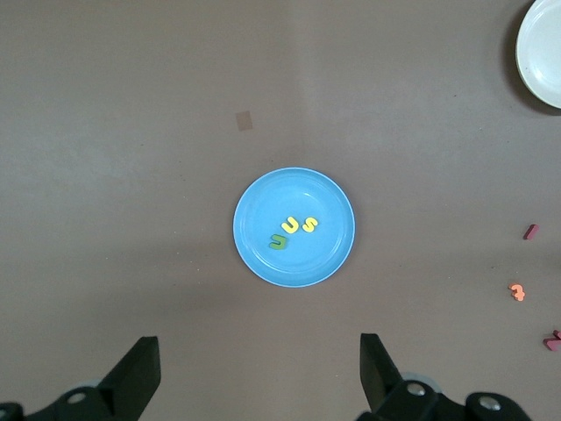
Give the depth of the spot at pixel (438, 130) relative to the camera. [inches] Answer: 22 in
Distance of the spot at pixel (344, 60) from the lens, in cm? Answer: 54 cm
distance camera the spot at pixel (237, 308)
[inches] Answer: 24 in
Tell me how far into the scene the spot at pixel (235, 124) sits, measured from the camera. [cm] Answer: 56 cm
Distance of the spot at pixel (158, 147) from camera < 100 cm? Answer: yes
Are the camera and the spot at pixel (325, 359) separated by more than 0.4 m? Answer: yes
